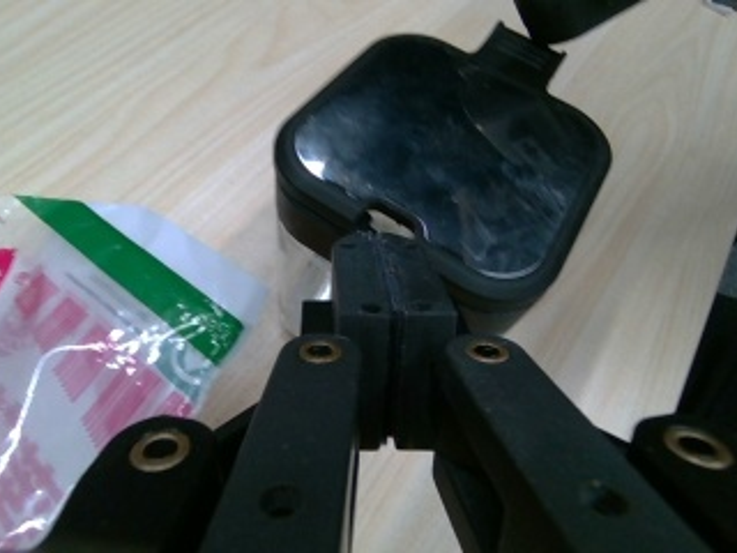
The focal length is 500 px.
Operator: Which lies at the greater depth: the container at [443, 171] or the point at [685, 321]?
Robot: The point at [685, 321]
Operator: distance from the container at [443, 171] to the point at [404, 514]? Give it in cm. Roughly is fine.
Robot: About 11 cm
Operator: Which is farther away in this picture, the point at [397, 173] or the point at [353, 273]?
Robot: The point at [397, 173]
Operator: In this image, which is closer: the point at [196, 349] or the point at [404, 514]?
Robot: The point at [196, 349]
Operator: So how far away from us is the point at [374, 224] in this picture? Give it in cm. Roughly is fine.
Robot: About 12 cm
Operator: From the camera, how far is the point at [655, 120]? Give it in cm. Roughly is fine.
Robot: About 29 cm
